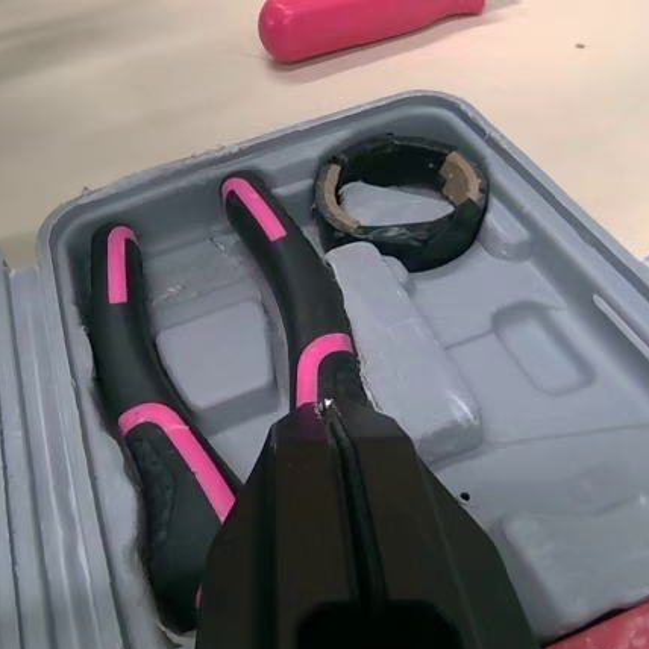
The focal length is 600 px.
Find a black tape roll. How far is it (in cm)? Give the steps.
Position in the image: (387, 159)
Edge pixels: (317, 178), (482, 220)
Size in pixels = √((482 - 317)² + (220 - 178)²) = 170 px
Actual size ≈ 4.4 cm
Depth = focal length · actual size / size in pixels = 600 · 4.4 / 170 = 15.5 cm
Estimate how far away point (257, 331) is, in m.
0.143
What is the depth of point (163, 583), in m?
0.103
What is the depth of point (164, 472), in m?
0.114
